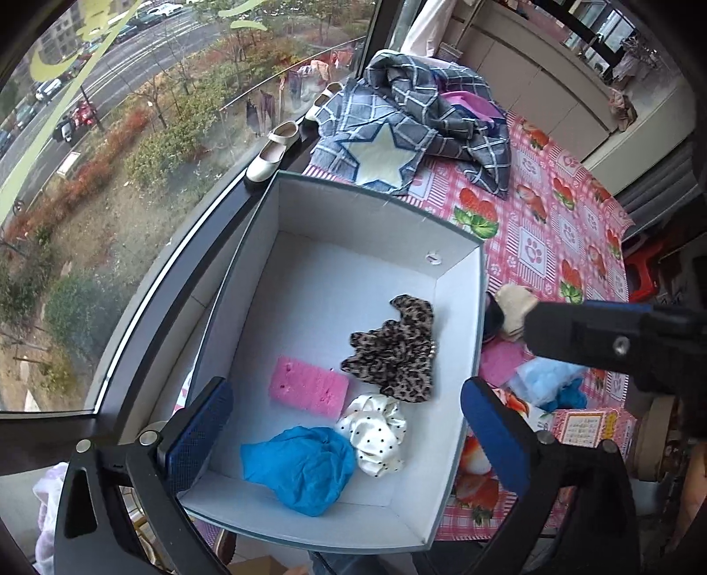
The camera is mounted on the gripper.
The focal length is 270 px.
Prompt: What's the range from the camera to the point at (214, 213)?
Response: roughly 68.8 cm

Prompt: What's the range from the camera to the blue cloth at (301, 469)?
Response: roughly 18.3 cm

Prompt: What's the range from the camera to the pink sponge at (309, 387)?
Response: roughly 24.5 cm

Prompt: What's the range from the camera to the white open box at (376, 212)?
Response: roughly 24.4 cm

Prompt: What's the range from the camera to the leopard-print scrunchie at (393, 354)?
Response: roughly 25.9 cm

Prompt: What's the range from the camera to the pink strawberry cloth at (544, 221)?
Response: roughly 40.9 cm

